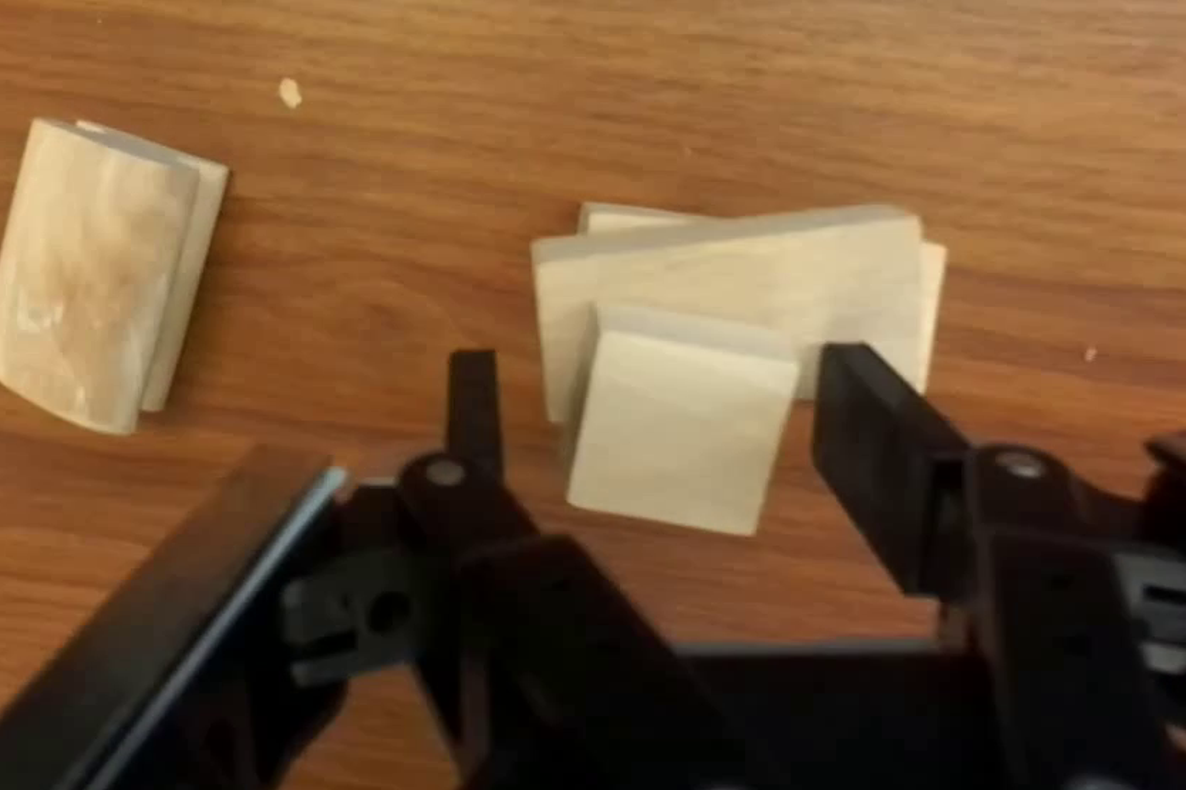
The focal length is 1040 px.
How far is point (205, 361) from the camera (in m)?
0.22
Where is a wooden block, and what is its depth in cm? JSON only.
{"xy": [687, 385], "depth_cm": 18.0}
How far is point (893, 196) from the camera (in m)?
0.22
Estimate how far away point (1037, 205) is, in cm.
22.1
